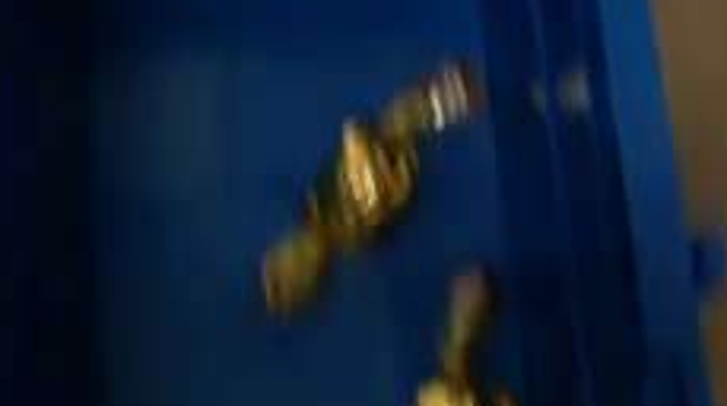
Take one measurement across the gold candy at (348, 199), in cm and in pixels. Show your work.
True span ≈ 6.0 cm
Opposite edges: (271, 305), (445, 68)
Apparent span = √((445 - 271)² + (305 - 68)²) = 294 px
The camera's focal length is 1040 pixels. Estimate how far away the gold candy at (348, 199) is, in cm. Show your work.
Distance = focal length · true span / apparent span = 1040 · 6.0 / 294 = 21.2 cm
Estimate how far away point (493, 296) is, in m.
0.20
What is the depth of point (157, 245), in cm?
20.1
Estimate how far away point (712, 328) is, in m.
0.21
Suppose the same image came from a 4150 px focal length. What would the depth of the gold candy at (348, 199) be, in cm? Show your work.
Distance = focal length · true span / apparent span = 4150 · 6.0 / 294 = 84.7 cm
